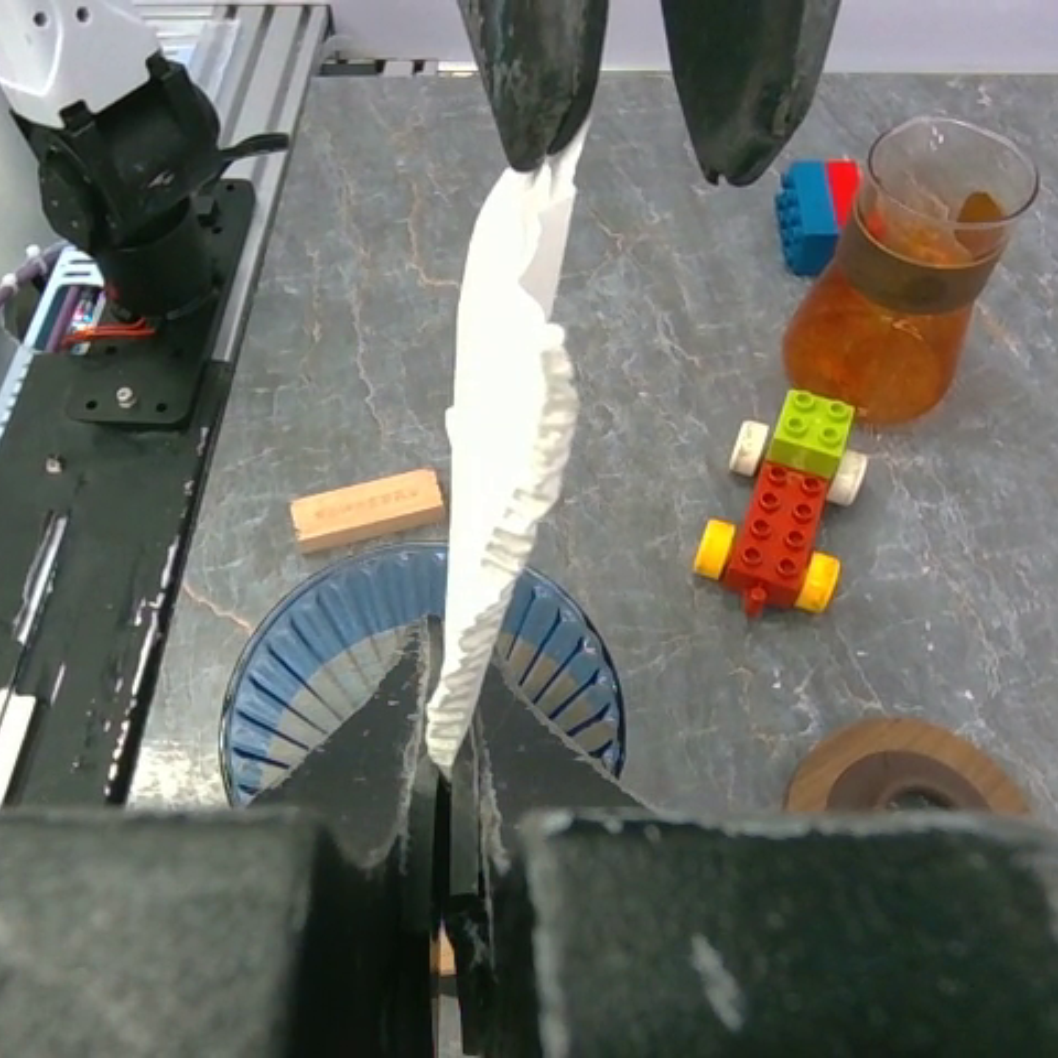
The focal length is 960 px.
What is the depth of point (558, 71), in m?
0.081
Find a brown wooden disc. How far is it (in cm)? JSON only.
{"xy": [893, 761], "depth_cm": 39.6}
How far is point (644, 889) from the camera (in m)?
0.032
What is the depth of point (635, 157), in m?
0.623
